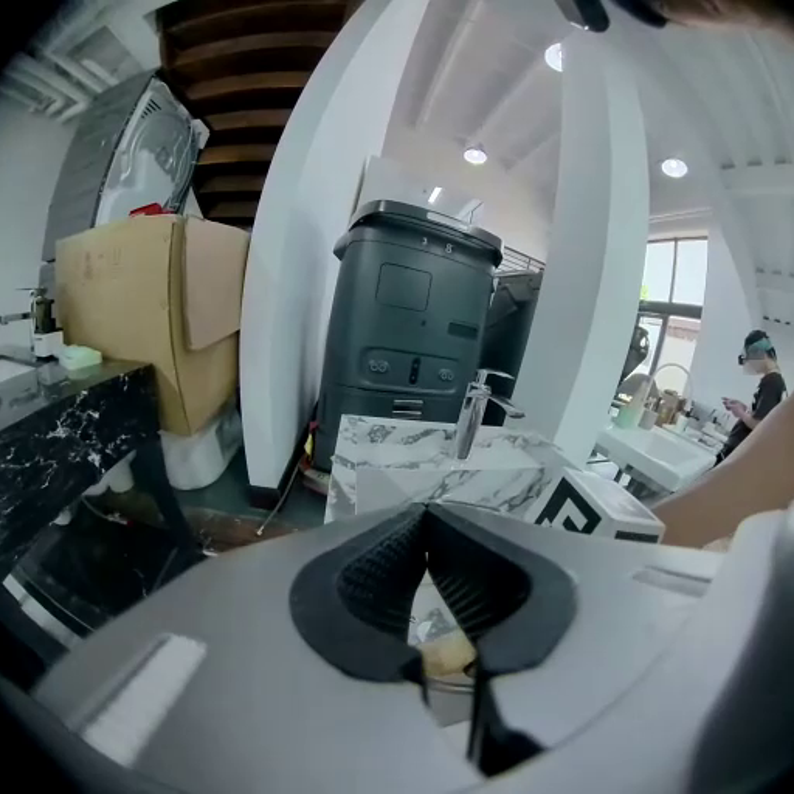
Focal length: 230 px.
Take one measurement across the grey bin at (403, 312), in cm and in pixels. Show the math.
True span ≈ 51.7 cm
Edge pixels: (328, 332), (481, 348)
Apparent span = √((481 - 328)² + (348 - 332)²) = 154 px
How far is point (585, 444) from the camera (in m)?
0.636
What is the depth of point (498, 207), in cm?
356.0
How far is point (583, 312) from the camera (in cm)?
52.7
